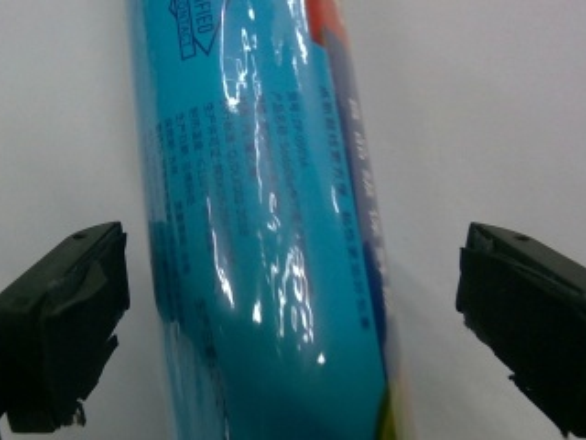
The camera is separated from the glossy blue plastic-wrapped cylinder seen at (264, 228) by 8 cm.
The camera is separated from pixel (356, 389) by 8 cm.
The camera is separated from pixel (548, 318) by 7 cm.
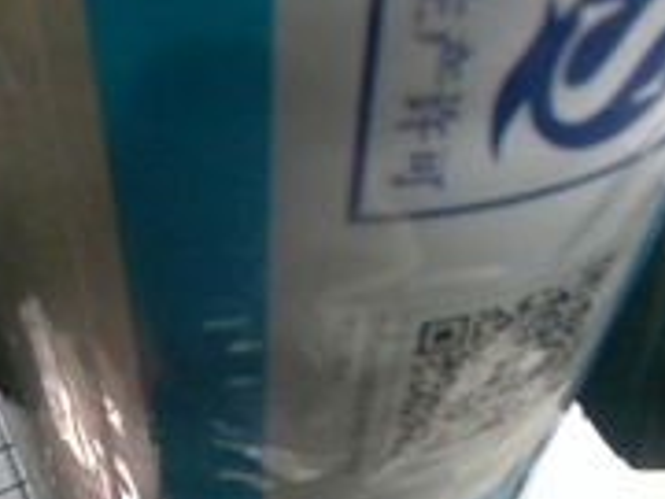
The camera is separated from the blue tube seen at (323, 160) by 5 cm.
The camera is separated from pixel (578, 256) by 7 cm.
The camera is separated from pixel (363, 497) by 7 cm.
